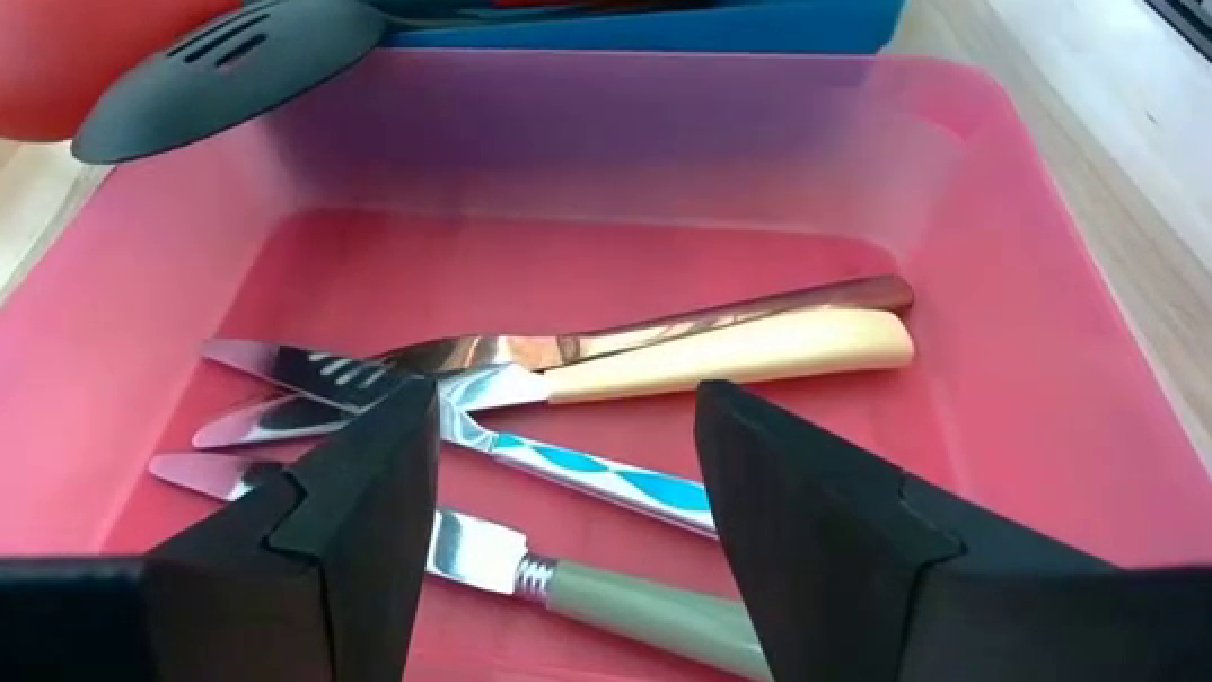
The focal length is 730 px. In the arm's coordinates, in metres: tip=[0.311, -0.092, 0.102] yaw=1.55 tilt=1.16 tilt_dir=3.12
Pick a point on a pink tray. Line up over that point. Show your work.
Pink tray: at (1039, 276)
Going straight down, the gripper lands at: (549, 657)
Offset right in the image ≈ 0.124 m
Offset up in the image ≈ 0.066 m
Image right, in the arm's axes = (cos(yaw), sin(yaw)) = (cos(1.55), sin(1.55)) = (0.021, 1.000)
Image up, in the arm's axes = (-sin(yaw), cos(yaw)) = (-1.000, 0.021)
Move = offset right · image right + offset up · image up = 0.124 · (0.021, 1.000) + 0.066 · (-1.000, 0.021) = (-0.063, 0.125) m
Target = tip + move = (0.311, -0.092) + (-0.063, 0.125) = (0.248, 0.033) m
Length of the move = √((-0.063)² + 0.125²) = 0.140 m
Lined up to begin with (within 0.02 m)? 0.140 ≥ 0.02, so no
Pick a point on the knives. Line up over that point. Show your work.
Knives: at (680, 353)
Going straight down, the gripper lands at: (549, 657)
Offset right in the image ≈ 0.043 m
Offset up in the image ≈ 0.080 m
Image right, in the arm's axes = (cos(yaw), sin(yaw)) = (cos(1.55), sin(1.55)) = (0.021, 1.000)
Image up, in the arm's axes = (-sin(yaw), cos(yaw)) = (-1.000, 0.021)
Move = offset right · image right + offset up · image up = 0.043 · (0.021, 1.000) + 0.080 · (-1.000, 0.021) = (-0.079, 0.045) m
Target = tip + move = (0.311, -0.092) + (-0.079, 0.045) = (0.232, -0.047) m
Length of the move = √((-0.079)² + 0.045²) = 0.091 m
Lined up to begin with (within 0.02 m)? 0.091 ≥ 0.02, so no
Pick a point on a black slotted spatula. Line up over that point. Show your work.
Black slotted spatula: at (226, 73)
Going straight down, the gripper lands at: (549, 657)
Offset right in the image ≈ -0.090 m
Offset up in the image ≈ 0.127 m
Image right, in the arm's axes = (cos(yaw), sin(yaw)) = (cos(1.55), sin(1.55)) = (0.021, 1.000)
Image up, in the arm's axes = (-sin(yaw), cos(yaw)) = (-1.000, 0.021)
Move = offset right · image right + offset up · image up = -0.090 · (0.021, 1.000) + 0.127 · (-1.000, 0.021) = (-0.129, -0.087) m
Target = tip + move = (0.311, -0.092) + (-0.129, -0.087) = (0.182, -0.179) m
Length of the move = √((-0.129)² + (-0.087)²) = 0.156 m
Lined up to begin with (within 0.02 m)? 0.156 ≥ 0.02, so no
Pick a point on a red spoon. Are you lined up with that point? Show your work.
Red spoon: at (59, 23)
Going straight down, the gripper lands at: (549, 657)
Offset right in the image ≈ -0.159 m
Offset up in the image ≈ 0.171 m
Image right, in the arm's axes = (cos(yaw), sin(yaw)) = (cos(1.55), sin(1.55)) = (0.021, 1.000)
Image up, in the arm's axes = (-sin(yaw), cos(yaw)) = (-1.000, 0.021)
Move = offset right · image right + offset up · image up = -0.159 · (0.021, 1.000) + 0.171 · (-1.000, 0.021) = (-0.174, -0.155) m
Target = tip + move = (0.311, -0.092) + (-0.174, -0.155) = (0.137, -0.247) m
Length of the move = √((-0.174)² + (-0.155)²) = 0.233 m
Lined up (within 0.02 m)? 0.233 ≥ 0.02, so no
